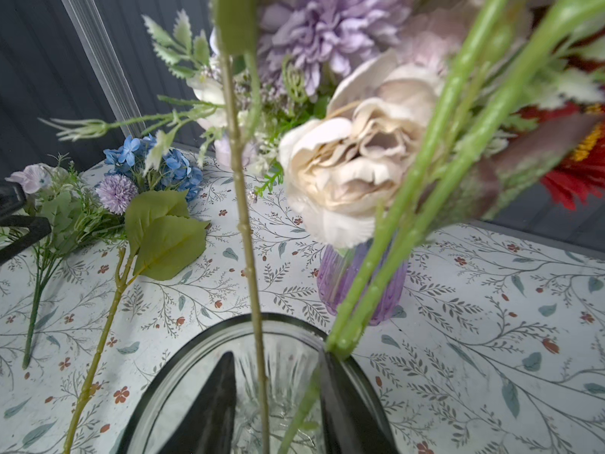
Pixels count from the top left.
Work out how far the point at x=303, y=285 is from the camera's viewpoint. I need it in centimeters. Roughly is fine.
Approximately 38 centimeters
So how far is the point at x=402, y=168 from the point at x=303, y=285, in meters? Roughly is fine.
Approximately 0.32 meters
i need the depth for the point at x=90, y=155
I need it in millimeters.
Approximately 622 millimeters
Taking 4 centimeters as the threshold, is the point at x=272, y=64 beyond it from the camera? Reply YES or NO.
YES
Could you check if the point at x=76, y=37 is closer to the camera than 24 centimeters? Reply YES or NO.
NO
